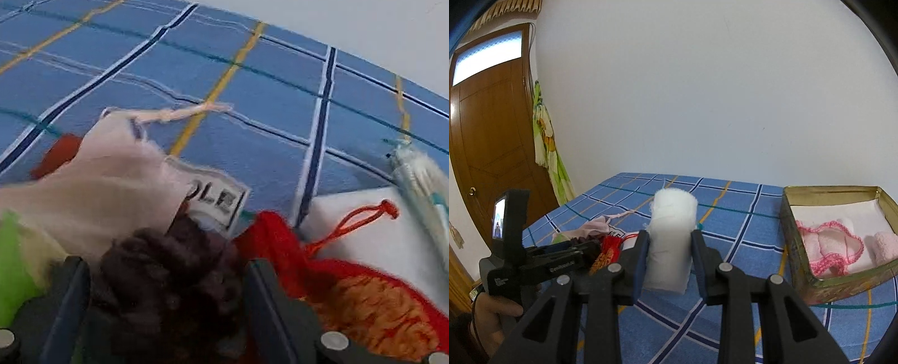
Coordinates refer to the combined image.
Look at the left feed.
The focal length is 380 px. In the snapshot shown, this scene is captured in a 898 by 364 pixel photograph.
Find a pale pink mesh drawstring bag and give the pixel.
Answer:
[61, 189]

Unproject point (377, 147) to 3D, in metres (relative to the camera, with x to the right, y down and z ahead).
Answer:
(0.116, -0.025, 0.271)

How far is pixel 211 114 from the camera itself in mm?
253

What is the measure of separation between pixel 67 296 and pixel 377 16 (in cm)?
38.5

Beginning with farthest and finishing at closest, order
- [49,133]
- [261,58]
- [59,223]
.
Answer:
[261,58] > [49,133] > [59,223]

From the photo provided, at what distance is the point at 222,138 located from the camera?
23.7 centimetres

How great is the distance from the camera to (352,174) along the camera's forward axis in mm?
241

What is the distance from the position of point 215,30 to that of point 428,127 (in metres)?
0.226

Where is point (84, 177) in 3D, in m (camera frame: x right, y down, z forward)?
(-0.054, -0.002, 0.140)

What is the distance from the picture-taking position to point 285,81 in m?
0.308

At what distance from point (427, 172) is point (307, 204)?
0.073m

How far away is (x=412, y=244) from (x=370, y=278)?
4.3 centimetres

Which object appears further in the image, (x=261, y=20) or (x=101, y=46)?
(x=261, y=20)

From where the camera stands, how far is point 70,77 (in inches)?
9.91

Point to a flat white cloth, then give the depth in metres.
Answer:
[398,255], 0.151 metres

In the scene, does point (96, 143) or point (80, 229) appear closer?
point (80, 229)

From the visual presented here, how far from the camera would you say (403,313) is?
114mm

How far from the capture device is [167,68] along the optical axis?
28.5 centimetres

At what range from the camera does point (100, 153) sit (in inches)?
6.26
